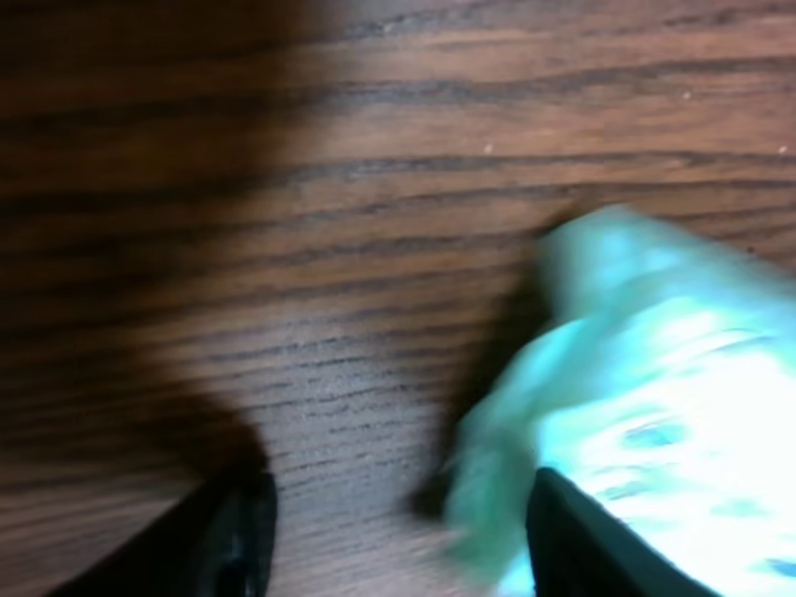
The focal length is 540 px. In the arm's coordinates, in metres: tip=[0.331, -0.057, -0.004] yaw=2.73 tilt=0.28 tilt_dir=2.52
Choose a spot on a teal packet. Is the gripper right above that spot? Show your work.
Teal packet: pixel (710, 390)
Going straight down, the gripper lands at: (376, 456)
Offset right in the picture ≈ 0.063 m
Offset up in the picture ≈ 0.010 m
Picture right, in the arm's axes = (cos(yaw), sin(yaw)) = (cos(2.73), sin(2.73)) = (-0.916, 0.400)
Picture up, in the arm's axes = (-sin(yaw), cos(yaw)) = (-0.400, -0.916)
Move = offset right × picture right + offset up × picture up = 0.063 × (-0.916, 0.400) + 0.010 × (-0.400, -0.916) = (-0.062, 0.016) m
New position = tip + move = (0.331, -0.057) + (-0.062, 0.016) = (0.269, -0.041) m
Length of the move = √((-0.062)² + 0.016²) = 0.064 m
Lined up (within 0.02 m)? 0.064 ≥ 0.02, so no
